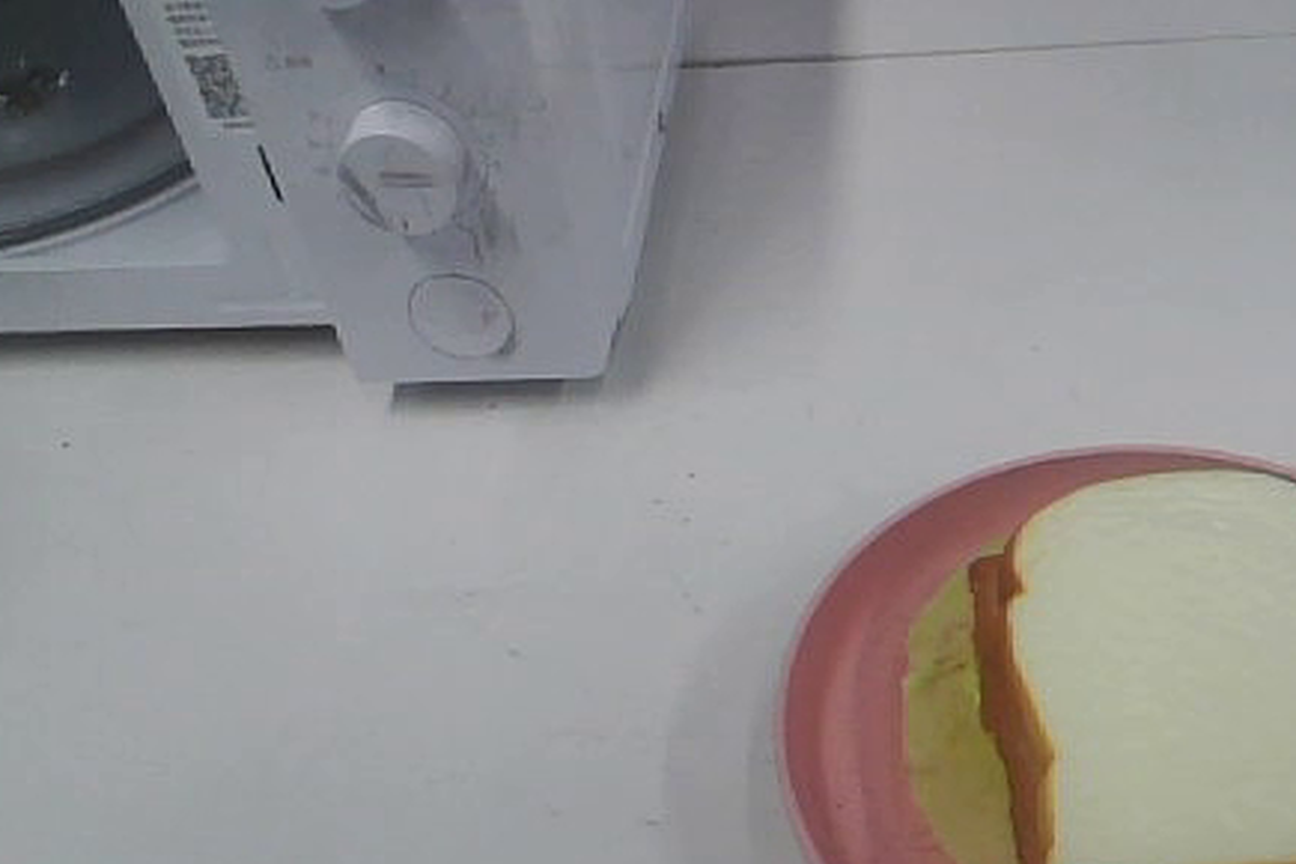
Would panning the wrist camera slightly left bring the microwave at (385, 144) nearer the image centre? Yes.
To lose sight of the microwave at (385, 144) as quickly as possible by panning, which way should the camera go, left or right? Right.
